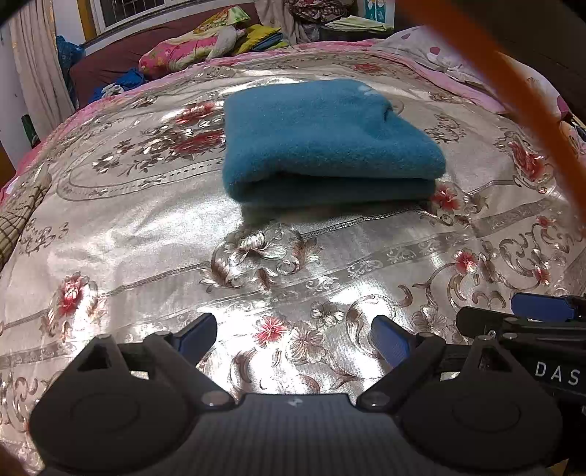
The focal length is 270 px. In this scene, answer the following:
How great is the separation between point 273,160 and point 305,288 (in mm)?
107

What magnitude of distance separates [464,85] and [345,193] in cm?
64.2

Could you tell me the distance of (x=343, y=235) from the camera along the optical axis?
0.242 meters

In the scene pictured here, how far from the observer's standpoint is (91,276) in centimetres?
23.0

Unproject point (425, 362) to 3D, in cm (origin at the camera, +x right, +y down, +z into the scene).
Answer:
(4.2, 3.5, 7.4)

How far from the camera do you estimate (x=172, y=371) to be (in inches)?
2.77

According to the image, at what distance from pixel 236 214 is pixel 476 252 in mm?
238

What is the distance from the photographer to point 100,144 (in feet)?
1.526

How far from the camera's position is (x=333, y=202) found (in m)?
0.255

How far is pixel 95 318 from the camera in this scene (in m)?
0.202

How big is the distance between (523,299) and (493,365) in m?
0.130

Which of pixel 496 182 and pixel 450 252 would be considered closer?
pixel 450 252

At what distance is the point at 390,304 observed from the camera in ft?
0.632

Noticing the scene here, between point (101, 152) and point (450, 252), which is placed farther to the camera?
point (101, 152)

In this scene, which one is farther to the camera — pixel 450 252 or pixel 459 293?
pixel 450 252

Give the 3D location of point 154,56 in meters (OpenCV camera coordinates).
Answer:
(-0.914, -1.286, 1.270)

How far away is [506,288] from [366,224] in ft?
0.491

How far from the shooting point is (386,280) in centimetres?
20.7

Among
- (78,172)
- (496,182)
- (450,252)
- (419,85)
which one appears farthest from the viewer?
(419,85)

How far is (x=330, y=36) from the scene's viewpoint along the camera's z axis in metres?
1.373

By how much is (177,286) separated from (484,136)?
0.522m

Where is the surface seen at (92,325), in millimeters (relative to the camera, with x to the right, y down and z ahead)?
(-188, 69, 197)

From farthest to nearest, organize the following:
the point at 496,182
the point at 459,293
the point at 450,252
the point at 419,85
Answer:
the point at 419,85 → the point at 496,182 → the point at 450,252 → the point at 459,293
